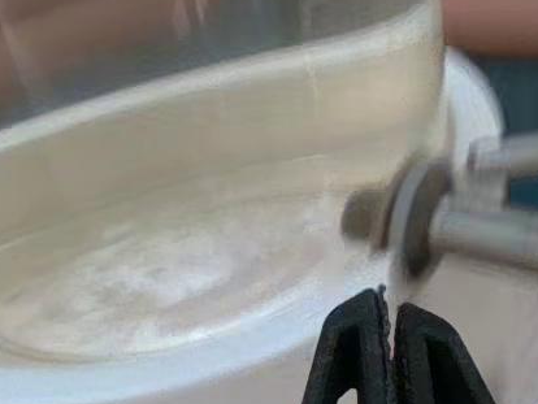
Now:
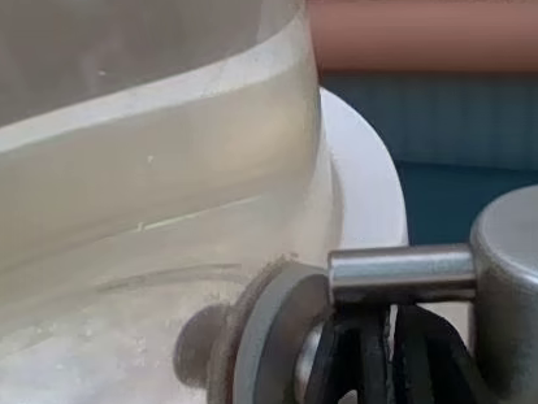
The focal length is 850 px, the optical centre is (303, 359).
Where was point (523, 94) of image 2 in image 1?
out of view
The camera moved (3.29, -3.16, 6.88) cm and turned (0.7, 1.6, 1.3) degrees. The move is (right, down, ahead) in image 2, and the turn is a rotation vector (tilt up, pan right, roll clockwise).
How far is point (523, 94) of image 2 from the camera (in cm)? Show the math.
Match in image 1: out of view, so can't triangulate
Estimated depth ≈ 106.3 cm
